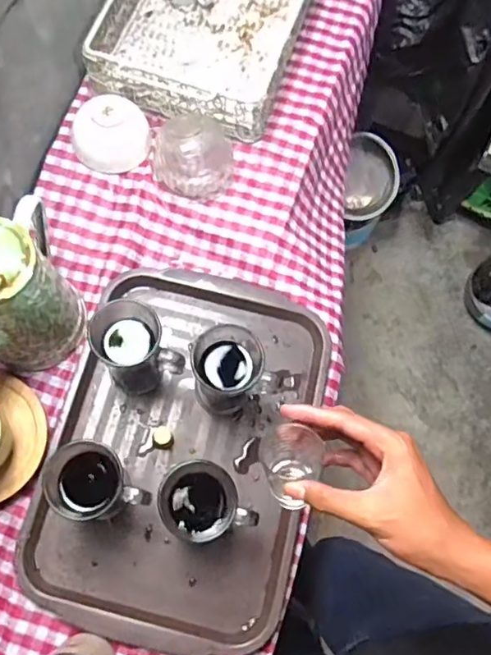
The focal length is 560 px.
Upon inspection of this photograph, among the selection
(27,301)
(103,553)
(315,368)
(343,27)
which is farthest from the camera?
(343,27)

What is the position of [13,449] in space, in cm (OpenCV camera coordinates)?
(-27.3, 14.3, 65.0)

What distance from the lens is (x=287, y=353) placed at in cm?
74.4

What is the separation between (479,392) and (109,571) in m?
1.21

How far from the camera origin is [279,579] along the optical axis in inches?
25.94

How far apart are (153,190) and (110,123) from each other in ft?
0.34

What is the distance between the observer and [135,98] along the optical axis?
802 mm

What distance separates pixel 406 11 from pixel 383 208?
0.49m

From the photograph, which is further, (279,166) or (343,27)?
(343,27)

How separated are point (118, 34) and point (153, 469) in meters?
0.65

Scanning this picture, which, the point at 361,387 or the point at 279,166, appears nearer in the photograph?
the point at 279,166

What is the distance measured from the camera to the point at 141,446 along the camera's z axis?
693mm

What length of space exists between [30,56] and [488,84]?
894mm

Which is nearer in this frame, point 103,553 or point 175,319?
point 103,553

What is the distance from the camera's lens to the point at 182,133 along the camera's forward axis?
72.5 centimetres

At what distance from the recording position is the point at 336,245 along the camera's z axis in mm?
850

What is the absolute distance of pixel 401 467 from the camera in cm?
39.6

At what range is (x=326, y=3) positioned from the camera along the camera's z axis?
908 millimetres

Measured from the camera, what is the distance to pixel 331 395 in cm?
73.4

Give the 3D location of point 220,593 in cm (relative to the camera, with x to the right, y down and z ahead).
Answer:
(-2.9, 30.6, 64.8)

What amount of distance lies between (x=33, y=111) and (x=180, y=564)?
1.991 feet

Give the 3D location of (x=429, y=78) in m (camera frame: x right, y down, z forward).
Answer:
(0.373, -0.506, 1.161)

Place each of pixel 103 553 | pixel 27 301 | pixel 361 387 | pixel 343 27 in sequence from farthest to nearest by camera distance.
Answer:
pixel 361 387, pixel 343 27, pixel 103 553, pixel 27 301
